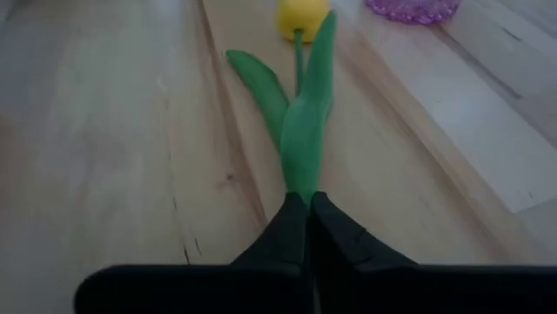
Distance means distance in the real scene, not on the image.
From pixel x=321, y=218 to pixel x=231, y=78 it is 12.6 cm.
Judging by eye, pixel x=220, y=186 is 13.8 cm from the camera.
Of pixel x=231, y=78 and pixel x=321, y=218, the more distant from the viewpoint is pixel x=231, y=78.
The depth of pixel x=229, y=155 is 14.8 cm.
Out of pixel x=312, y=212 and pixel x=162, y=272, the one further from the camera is pixel x=312, y=212.
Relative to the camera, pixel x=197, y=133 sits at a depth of 15.6 cm.
